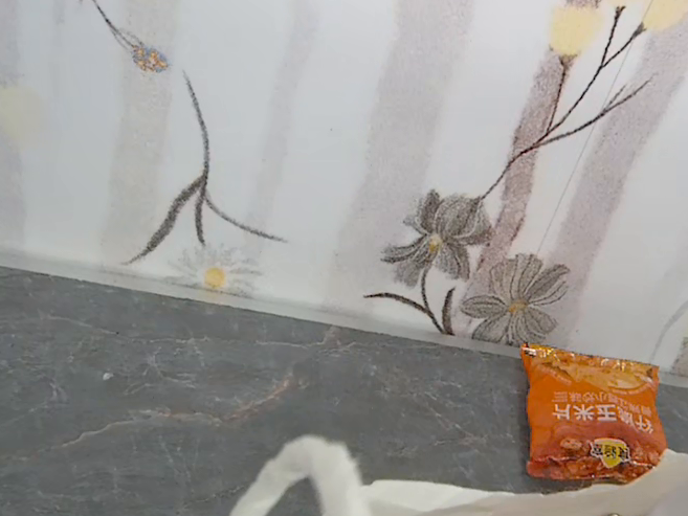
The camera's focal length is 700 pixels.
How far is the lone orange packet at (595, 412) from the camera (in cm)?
62.9
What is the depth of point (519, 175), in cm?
60.8
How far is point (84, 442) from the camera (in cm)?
46.4
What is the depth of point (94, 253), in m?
0.601
